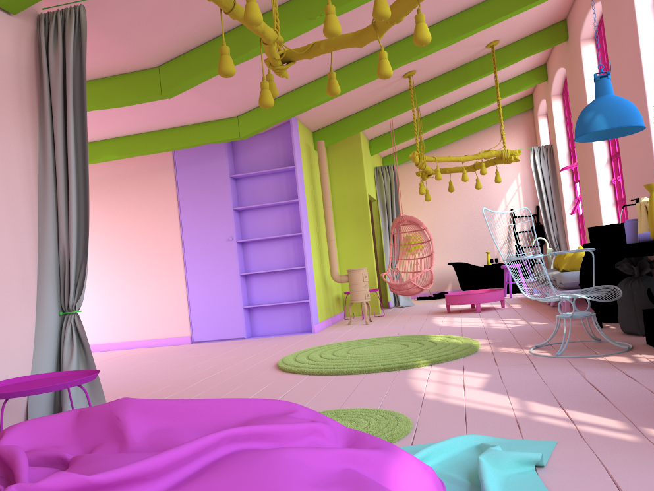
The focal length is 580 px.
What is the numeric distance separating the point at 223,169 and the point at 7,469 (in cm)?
704

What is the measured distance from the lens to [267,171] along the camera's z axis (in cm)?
833

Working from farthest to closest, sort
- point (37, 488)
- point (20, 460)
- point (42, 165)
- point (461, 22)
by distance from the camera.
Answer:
point (461, 22) → point (42, 165) → point (20, 460) → point (37, 488)

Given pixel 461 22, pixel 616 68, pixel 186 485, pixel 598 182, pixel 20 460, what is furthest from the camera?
pixel 598 182

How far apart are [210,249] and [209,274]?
0.35 meters

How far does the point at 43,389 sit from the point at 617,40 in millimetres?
6401

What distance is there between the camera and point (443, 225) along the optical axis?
514 inches

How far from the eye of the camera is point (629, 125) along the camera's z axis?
4479 millimetres

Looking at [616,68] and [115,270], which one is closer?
[616,68]

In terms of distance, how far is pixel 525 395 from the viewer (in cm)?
340

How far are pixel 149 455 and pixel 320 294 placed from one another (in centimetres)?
706

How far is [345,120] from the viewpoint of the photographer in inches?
365

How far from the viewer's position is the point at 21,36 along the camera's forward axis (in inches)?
148

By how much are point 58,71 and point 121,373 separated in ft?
11.3

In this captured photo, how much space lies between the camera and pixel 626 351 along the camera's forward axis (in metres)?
4.39

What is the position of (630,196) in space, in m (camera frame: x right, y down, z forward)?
(3.35, -0.54, 6.47)

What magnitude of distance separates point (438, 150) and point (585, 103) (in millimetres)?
5185

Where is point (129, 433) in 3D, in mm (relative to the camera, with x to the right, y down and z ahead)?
(-607, 577, 1793)

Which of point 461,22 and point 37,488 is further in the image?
point 461,22

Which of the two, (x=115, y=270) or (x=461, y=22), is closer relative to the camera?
(x=461, y=22)

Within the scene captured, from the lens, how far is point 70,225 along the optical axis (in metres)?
3.71

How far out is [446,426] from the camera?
2.95 m

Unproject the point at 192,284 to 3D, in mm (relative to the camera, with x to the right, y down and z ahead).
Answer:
(-1952, 558, 8455)
